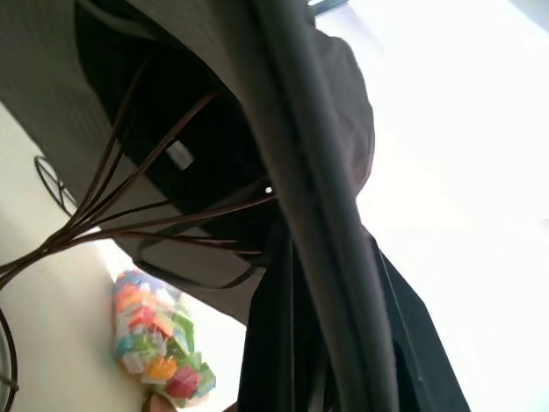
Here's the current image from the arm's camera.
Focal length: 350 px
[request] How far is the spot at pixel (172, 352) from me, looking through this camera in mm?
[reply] Close to 497 millimeters.
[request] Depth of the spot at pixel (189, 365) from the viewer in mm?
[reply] Roughly 526 millimeters from the viewpoint.
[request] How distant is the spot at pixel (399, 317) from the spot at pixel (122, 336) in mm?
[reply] ~496 millimeters
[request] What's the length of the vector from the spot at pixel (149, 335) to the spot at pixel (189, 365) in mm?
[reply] Close to 93 millimeters.
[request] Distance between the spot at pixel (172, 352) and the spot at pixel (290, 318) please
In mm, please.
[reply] About 495 millimeters.
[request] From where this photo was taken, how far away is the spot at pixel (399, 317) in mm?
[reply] Close to 65 millimeters.
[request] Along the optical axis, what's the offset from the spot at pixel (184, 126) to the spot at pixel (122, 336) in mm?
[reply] The spot at pixel (122, 336) is farther by 344 millimeters.
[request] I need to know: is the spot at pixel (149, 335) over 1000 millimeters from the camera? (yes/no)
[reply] No
